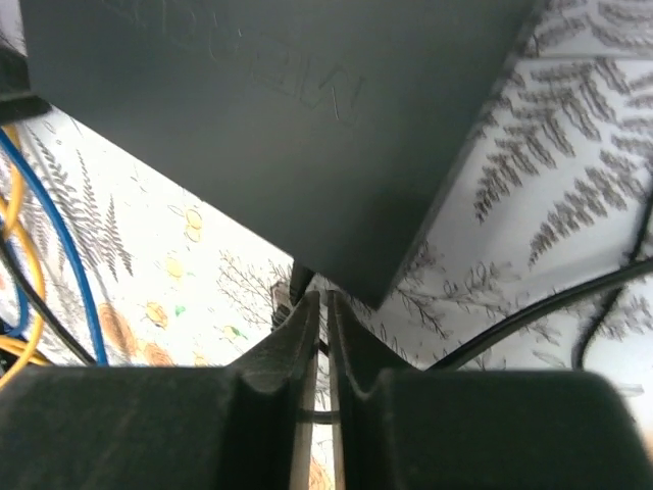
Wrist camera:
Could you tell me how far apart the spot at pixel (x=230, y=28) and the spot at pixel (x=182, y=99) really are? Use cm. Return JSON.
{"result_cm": 2.7}
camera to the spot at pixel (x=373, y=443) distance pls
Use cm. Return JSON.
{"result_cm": 3.6}
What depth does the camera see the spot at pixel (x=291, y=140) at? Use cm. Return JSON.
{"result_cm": 10.4}
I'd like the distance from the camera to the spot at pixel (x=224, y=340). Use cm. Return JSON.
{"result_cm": 20.1}
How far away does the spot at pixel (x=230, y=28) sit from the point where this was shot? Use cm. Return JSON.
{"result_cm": 9.9}
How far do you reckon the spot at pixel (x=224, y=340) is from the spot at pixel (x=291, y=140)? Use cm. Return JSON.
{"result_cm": 12.9}
